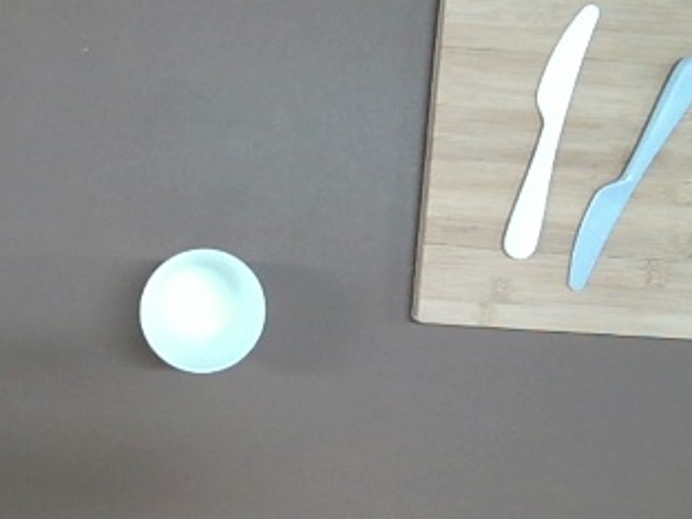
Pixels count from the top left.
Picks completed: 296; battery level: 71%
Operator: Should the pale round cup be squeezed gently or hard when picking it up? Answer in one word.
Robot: Gently
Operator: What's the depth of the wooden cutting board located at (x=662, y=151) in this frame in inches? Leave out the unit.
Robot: 25.1
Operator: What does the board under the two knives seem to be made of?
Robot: Wood, possibly bamboo
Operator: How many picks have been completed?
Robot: 296 picks have been completed.
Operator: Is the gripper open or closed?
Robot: Can't tell, gripper not visible
